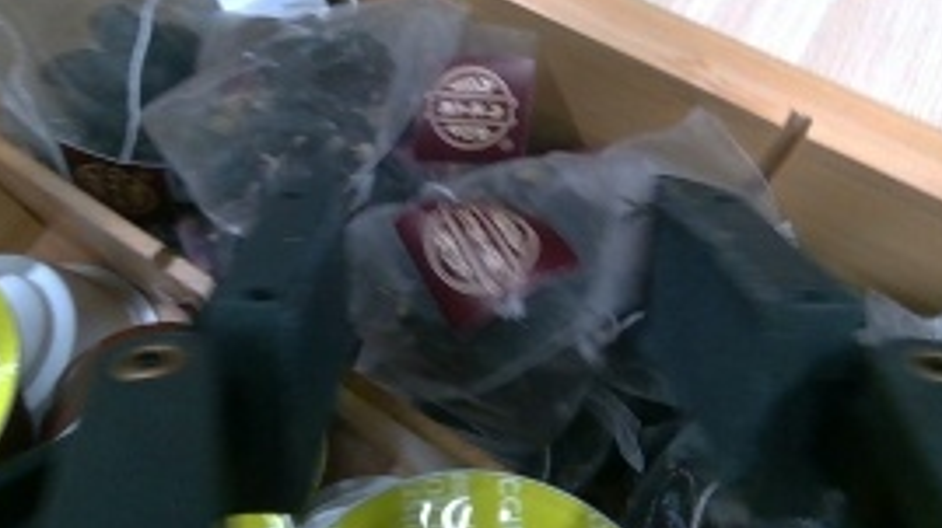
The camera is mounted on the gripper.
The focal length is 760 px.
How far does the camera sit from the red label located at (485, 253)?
roughly 10.6cm
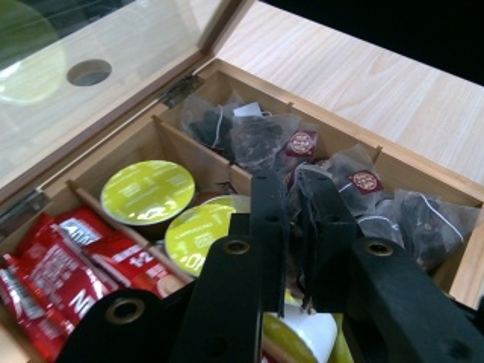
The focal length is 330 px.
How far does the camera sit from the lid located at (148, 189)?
roughly 19.5cm
